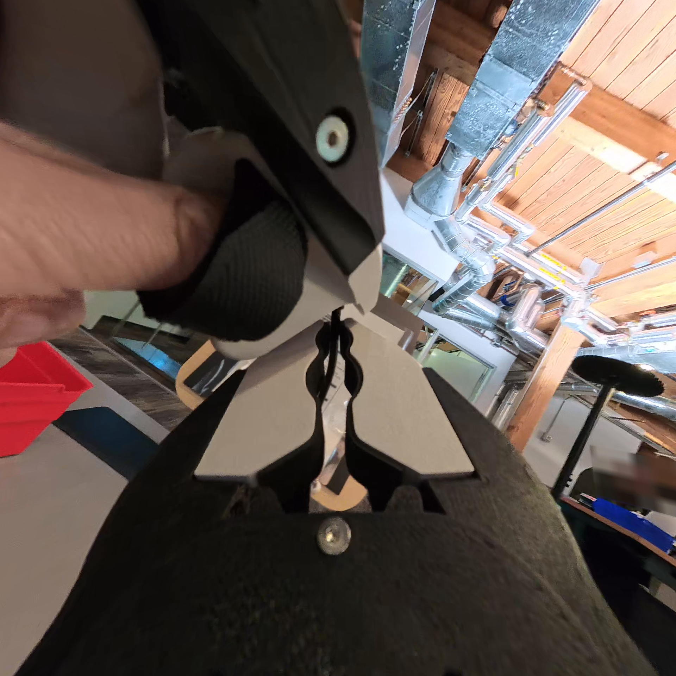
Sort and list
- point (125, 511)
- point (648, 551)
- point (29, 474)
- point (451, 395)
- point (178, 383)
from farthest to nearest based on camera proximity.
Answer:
point (648, 551) → point (178, 383) → point (29, 474) → point (451, 395) → point (125, 511)

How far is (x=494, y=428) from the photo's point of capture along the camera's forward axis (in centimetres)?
7.5

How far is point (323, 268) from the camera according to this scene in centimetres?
8.1

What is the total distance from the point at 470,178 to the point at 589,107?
3.700 feet

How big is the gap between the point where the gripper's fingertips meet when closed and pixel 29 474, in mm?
413

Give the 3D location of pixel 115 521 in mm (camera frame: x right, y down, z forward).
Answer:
(-44, 36, 56)

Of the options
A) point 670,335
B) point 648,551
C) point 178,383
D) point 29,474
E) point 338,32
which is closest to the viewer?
point 338,32

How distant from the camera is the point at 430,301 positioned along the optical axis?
12.946 ft

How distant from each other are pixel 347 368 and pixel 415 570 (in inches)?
2.48

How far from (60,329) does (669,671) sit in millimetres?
1540

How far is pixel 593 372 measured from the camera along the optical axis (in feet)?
5.64

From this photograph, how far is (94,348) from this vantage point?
2.62 metres

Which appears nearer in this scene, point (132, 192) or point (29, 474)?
point (132, 192)

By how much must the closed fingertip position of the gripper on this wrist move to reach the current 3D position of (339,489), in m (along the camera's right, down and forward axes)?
(0.003, 0.227, 0.268)

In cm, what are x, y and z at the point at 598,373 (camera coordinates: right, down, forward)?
(155.9, 21.2, 170.1)

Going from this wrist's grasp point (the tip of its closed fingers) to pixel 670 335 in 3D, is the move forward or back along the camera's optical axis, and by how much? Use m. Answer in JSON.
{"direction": "forward", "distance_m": 1.942}

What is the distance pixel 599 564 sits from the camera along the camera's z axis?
193.3cm

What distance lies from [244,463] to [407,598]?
0.134 feet

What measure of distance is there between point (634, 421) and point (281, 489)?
5.76 metres

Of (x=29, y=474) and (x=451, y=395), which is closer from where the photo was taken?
(x=451, y=395)

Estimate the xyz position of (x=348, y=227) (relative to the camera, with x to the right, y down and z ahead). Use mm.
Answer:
(2, -26, 68)

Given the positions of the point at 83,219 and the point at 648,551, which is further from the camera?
the point at 648,551

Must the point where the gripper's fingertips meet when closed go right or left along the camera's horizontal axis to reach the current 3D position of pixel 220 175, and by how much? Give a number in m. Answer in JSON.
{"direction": "left", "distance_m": 0.022}

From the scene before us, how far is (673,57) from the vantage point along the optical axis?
5.094 feet

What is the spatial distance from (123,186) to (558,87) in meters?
2.49

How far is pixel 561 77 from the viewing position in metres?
1.61

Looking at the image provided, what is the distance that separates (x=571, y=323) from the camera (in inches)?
102.11
